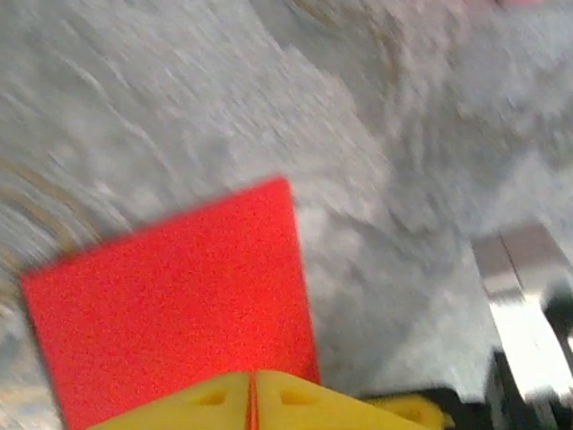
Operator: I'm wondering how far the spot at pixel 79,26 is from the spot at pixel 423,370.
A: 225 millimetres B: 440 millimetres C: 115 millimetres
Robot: A
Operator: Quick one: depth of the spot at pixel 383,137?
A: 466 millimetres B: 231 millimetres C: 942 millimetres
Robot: B
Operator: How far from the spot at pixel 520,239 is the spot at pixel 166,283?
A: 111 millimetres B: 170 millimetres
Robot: A
